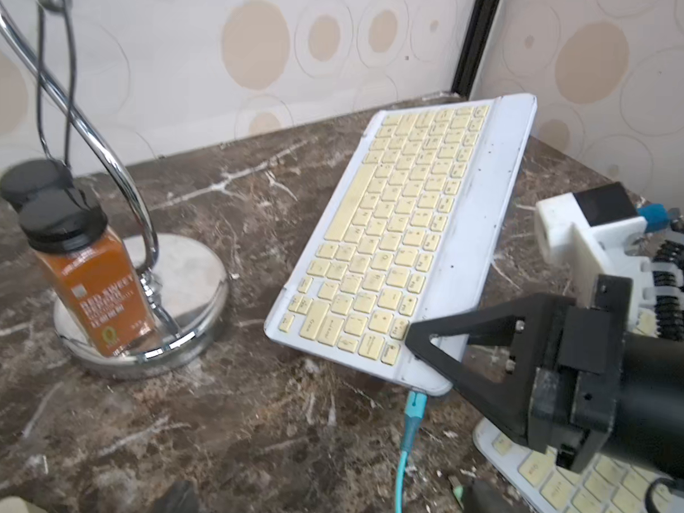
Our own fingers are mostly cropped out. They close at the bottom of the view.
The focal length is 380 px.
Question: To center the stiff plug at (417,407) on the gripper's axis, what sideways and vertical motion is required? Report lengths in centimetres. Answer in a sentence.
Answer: Aligning the claw with the stiff plug at (417,407) in the gripper's own frame takes 5.2 cm right and 6.7 cm down.

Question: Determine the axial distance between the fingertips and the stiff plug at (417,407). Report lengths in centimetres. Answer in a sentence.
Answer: In the pointing direction, the distance still to close between the jaws and the stiff plug at (417,407) is 10.2 cm.

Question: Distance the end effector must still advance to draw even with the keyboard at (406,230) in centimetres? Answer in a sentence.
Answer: The axial distance from the jaws to the keyboard at (406,230) is 21.1 cm.

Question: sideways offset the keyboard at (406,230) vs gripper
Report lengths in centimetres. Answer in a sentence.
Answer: The lateral shift required before the jaws line up with the keyboard at (406,230) is 6.0 cm right.

